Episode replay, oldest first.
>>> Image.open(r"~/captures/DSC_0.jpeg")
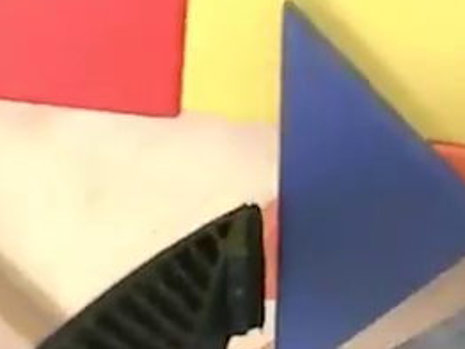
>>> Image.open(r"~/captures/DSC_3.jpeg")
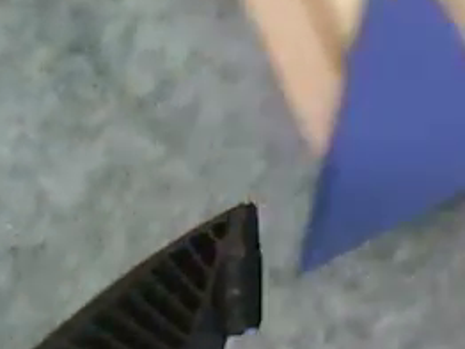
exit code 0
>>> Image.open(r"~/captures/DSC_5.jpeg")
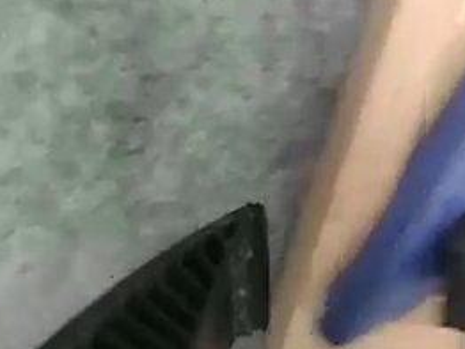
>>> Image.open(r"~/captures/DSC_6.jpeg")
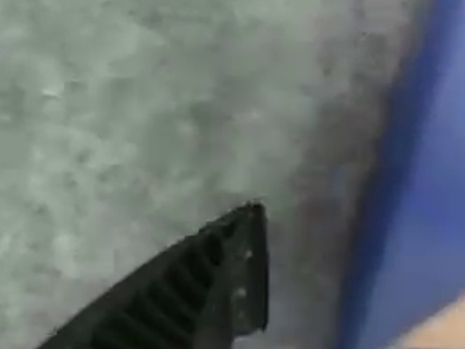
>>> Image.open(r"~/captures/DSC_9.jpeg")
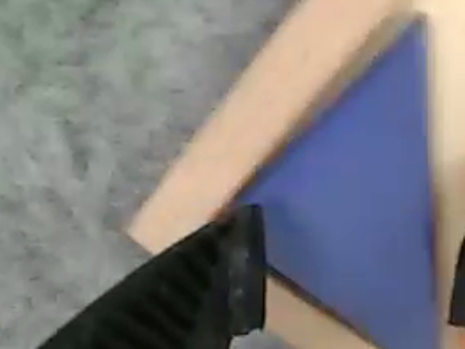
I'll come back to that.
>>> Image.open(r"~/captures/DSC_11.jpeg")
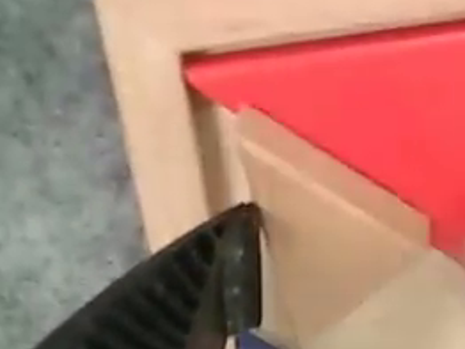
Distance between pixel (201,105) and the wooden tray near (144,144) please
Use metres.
0.01 m
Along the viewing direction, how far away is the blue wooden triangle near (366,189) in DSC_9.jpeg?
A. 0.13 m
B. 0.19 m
A
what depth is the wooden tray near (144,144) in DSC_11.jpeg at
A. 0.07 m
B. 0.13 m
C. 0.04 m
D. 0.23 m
B
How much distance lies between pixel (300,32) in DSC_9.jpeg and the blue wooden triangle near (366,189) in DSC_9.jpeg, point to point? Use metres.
0.03 m
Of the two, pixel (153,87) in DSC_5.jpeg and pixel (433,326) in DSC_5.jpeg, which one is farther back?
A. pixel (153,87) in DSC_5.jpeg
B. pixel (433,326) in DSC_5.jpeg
B
